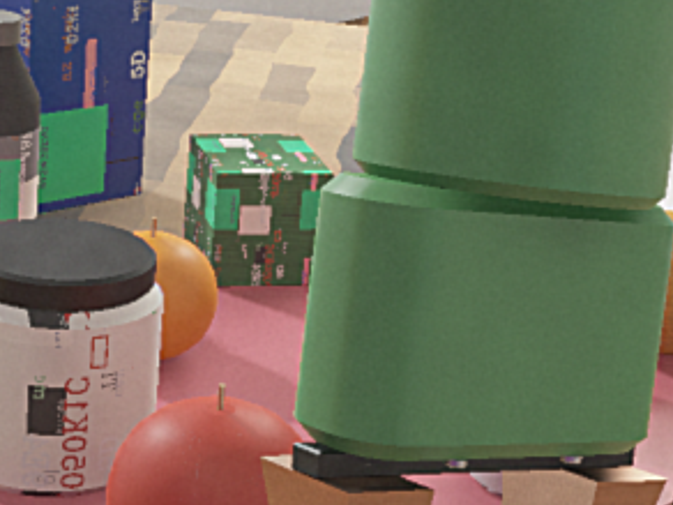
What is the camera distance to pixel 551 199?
39.5 cm

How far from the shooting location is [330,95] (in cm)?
151.7

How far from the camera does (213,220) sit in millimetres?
1070

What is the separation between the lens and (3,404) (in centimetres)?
80.6

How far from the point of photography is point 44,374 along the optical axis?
79.8 cm

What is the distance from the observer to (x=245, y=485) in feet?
2.34

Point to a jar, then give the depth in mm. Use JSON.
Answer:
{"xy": [51, 353], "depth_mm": 795}

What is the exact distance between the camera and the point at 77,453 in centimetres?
81.3
